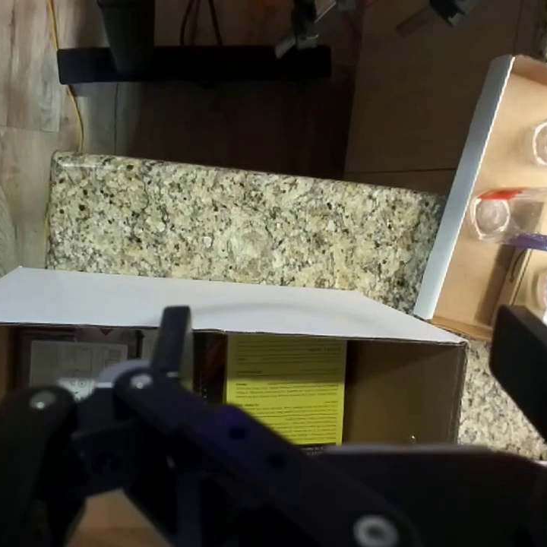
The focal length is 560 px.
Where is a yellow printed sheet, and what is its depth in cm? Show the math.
Position in the image: (289, 387)
Edges: (224, 386), (344, 393)
Size in the image = √((344 − 224)² + (393 − 386)²) = 120 px
Physical size ≈ 14.7 cm
Distance = focal length × physical size ÷ size in the image = 560 × 14.7 ÷ 120 = 68.6 cm
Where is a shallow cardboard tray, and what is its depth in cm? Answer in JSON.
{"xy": [459, 197], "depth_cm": 66.7}
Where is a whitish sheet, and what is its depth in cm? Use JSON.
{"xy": [71, 365], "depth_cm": 60.6}
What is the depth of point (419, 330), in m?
0.477
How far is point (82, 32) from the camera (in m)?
1.369
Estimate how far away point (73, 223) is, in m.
0.609
